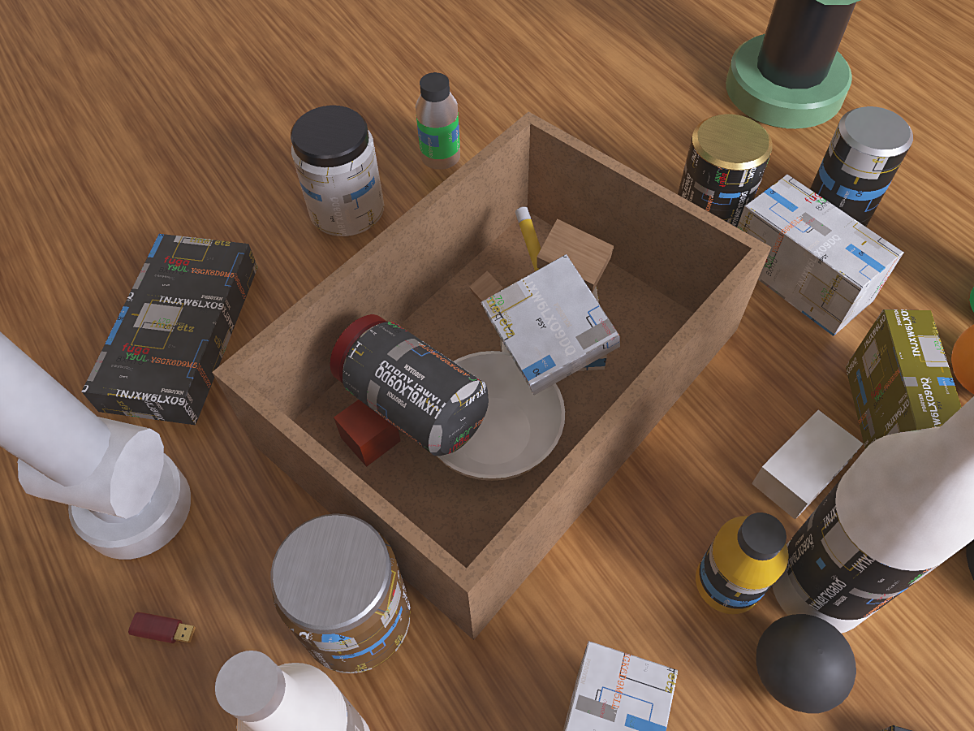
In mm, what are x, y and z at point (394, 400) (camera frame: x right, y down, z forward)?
(-71, 27, 632)

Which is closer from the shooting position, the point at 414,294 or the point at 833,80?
the point at 414,294

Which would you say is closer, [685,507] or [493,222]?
[685,507]

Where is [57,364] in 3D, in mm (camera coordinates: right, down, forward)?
(-405, -1, 773)

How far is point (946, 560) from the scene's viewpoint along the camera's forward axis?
65.7 centimetres

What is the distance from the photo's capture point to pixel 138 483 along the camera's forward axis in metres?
0.613

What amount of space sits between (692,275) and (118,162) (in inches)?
25.23

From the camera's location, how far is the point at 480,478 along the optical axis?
66.3 cm

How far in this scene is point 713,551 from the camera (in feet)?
1.954

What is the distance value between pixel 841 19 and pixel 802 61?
5.4 cm

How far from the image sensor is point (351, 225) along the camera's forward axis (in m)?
0.833

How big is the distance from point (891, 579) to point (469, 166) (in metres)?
0.468

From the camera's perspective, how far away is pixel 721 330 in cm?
72.0

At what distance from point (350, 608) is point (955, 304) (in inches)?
25.20

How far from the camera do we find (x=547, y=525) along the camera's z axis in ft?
1.980

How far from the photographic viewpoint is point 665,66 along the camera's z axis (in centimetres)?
99.0

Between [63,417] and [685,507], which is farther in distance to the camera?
[685,507]
